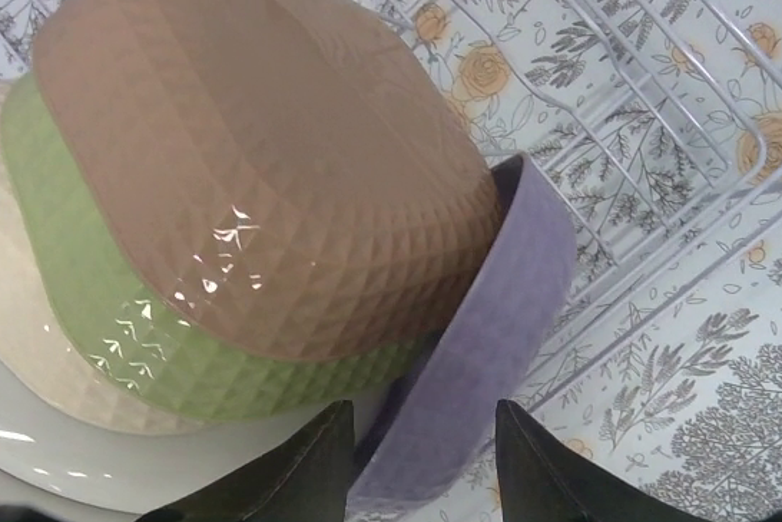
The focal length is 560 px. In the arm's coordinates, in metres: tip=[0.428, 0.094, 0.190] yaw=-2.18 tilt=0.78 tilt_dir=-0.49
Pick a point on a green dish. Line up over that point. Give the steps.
Green dish: pixel (159, 357)
Spot straight below the gripper: (429, 404)
Offset right in the image ≈ -0.069 m
Offset up in the image ≈ 0.015 m
Image right, in the arm's axes = (cos(yaw), sin(yaw)) = (cos(-2.18), sin(-2.18)) = (-0.572, -0.820)
Image up, in the arm's axes = (-sin(yaw), cos(yaw)) = (0.820, -0.572)
Move = offset right × image right + offset up × image up = -0.069 × (-0.572, -0.820) + 0.015 × (0.820, -0.572) = (0.052, 0.048) m
Goal = tip + move = (0.428, 0.094) + (0.052, 0.048) = (0.480, 0.142) m
Length of the move = √(0.052² + 0.048²) = 0.071 m
Already lined up (within 0.02 m)? 0.071 ≥ 0.02, so no
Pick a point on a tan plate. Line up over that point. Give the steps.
Tan plate: pixel (287, 179)
Spot straight below the gripper: (429, 404)
Offset right in the image ≈ -0.033 m
Offset up in the image ≈ 0.060 m
Image right, in the arm's axes = (cos(yaw), sin(yaw)) = (cos(-2.18), sin(-2.18)) = (-0.572, -0.820)
Image up, in the arm's axes = (-sin(yaw), cos(yaw)) = (0.820, -0.572)
Move = offset right × image right + offset up × image up = -0.033 × (-0.572, -0.820) + 0.060 × (0.820, -0.572) = (0.068, -0.007) m
Goal = tip + move = (0.428, 0.094) + (0.068, -0.007) = (0.496, 0.087) m
Length of the move = √(0.068² + (-0.007)²) = 0.068 m
Already lined up (within 0.02 m)? 0.068 ≥ 0.02, so no
